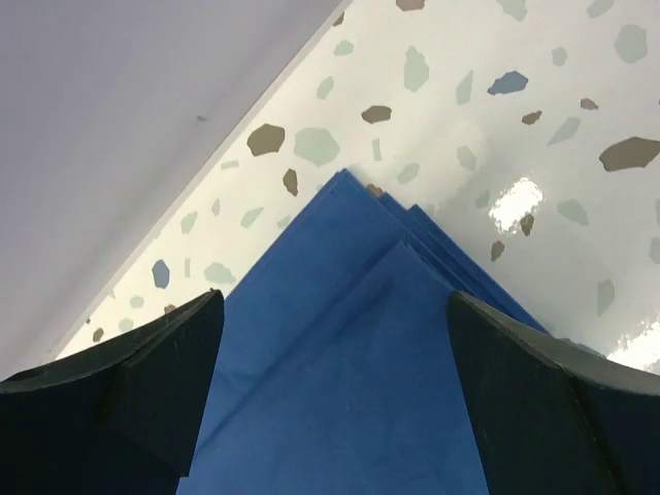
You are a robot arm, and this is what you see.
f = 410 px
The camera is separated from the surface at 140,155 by 202 millimetres.
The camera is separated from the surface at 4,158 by 153 millimetres.
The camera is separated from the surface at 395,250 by 185 millimetres.
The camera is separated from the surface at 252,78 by 205 millimetres.
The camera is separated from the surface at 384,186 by 190 millimetres.
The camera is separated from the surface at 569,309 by 169 millimetres.
